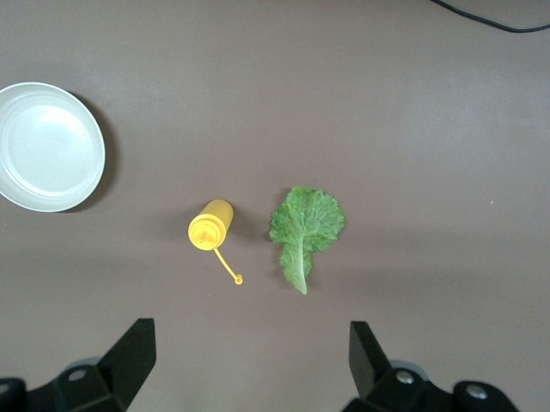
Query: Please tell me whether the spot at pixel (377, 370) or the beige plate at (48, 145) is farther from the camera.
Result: beige plate at (48, 145)
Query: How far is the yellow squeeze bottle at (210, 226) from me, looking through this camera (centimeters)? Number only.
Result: 41.1
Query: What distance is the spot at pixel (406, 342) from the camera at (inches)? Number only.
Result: 23.9
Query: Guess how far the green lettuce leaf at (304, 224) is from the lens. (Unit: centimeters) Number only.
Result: 54.3
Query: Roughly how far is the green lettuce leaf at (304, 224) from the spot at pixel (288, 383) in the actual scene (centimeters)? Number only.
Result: 31.1
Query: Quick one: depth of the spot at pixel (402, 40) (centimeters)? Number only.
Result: 51.5
